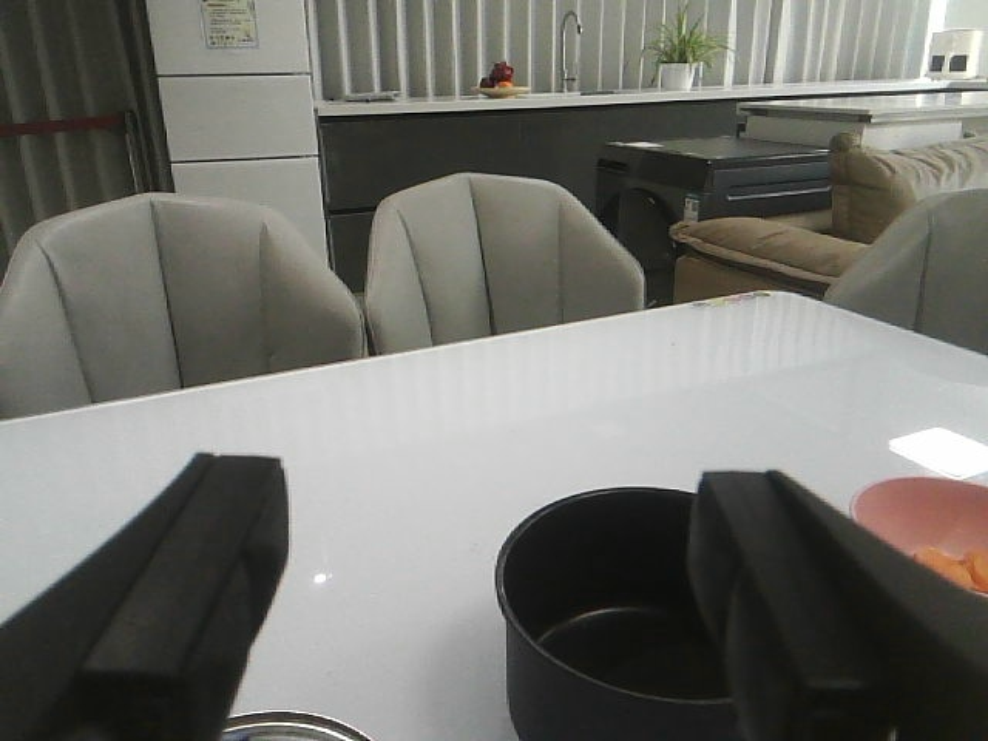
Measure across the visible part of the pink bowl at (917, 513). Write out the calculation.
Real size ≈ 4.9 cm
Edge pixels: (918, 549), (920, 478)
Size in the image = √((920 - 918)² + (549 - 478)²) = 71 px
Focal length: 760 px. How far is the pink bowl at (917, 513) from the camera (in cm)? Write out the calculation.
Distance from the camera = focal length · real size / size in the image = 760 · 4.9 / 71 = 52.5 cm
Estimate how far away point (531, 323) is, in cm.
131.1
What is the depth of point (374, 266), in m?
1.16
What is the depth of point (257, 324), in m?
1.12
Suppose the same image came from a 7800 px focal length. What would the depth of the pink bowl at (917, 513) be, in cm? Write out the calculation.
Distance from the camera = focal length · real size / size in the image = 7800 · 4.9 / 71 = 538.3 cm
